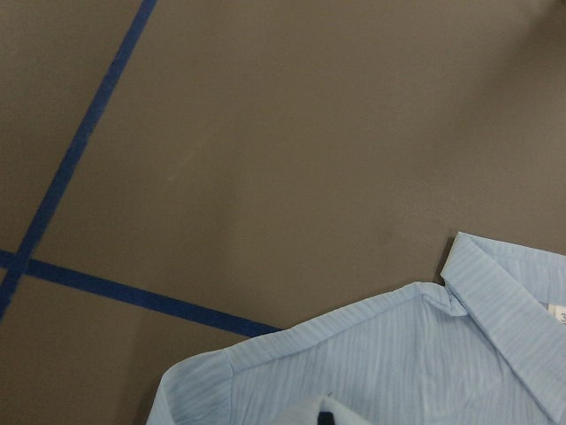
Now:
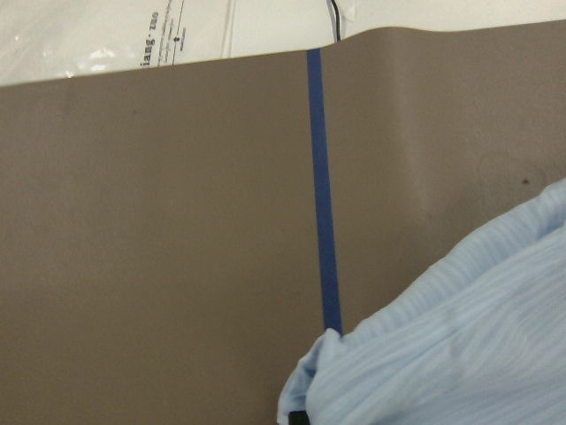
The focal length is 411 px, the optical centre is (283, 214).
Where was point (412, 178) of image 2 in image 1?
out of view
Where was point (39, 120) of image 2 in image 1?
out of view
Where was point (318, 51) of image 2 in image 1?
out of view
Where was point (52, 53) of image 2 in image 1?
out of view
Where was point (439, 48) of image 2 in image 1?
out of view
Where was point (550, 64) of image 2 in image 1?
out of view
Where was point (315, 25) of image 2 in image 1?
out of view
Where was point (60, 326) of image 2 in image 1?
out of view
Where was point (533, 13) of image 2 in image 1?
out of view
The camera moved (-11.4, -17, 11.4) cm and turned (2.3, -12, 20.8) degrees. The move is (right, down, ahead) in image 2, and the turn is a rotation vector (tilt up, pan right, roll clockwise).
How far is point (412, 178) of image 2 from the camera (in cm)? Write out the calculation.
Match in image 1: out of view, so can't triangulate
Depth by eye ≈ 25.7 cm
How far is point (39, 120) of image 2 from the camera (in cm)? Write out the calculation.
Match in image 1: out of view, so can't triangulate
Depth by eye ≈ 31.8 cm
